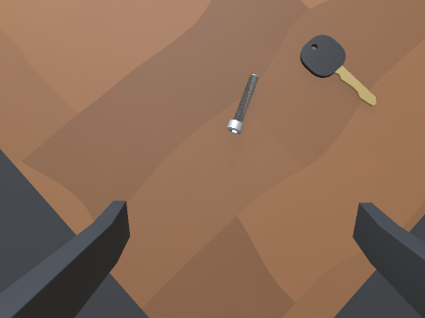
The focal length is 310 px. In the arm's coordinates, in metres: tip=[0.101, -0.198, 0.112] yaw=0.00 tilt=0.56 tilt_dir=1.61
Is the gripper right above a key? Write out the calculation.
Key: pixel (331, 64)
Where the gripper would land: (240, 221)
Error right in the image ≈ 0.059 m
Error up in the image ≈ 0.098 m
Image right, in the arm's axes = (cos(yaw), sin(yaw)) = (cos(0.00), sin(0.00)) = (1.000, 0.000)
Image up, in the arm's axes = (-sin(yaw), cos(yaw)) = (0.000, 1.000)
Move = error right × image right + error up × image up = 0.059 × (1.000, 0.000) + 0.098 × (0.000, 1.000) = (0.059, 0.098) m
New position = tip + move = (0.101, -0.198) + (0.059, 0.098) = (0.160, -0.100) m
Distance to move = √(0.059² + 0.098²) = 0.114 m
Lined up (within 0.02 m)? 0.114 ≥ 0.02, so no
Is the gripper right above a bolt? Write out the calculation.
Bolt: pixel (243, 106)
Where the gripper would land: (240, 221)
Error right in the image ≈ 0.003 m
Error up in the image ≈ 0.068 m
Image right, in the arm's axes = (cos(yaw), sin(yaw)) = (cos(0.00), sin(0.00)) = (1.000, 0.000)
Image up, in the arm's axes = (-sin(yaw), cos(yaw)) = (0.000, 1.000)
Move = error right × image right + error up × image up = 0.003 × (1.000, 0.000) + 0.068 × (0.000, 1.000) = (0.003, 0.068) m
New position = tip + move = (0.101, -0.198) + (0.003, 0.068) = (0.104, -0.130) m
Distance to move = √(0.003² + 0.068²) = 0.068 m
Lined up (within 0.02 m)? 0.068 ≥ 0.02, so no
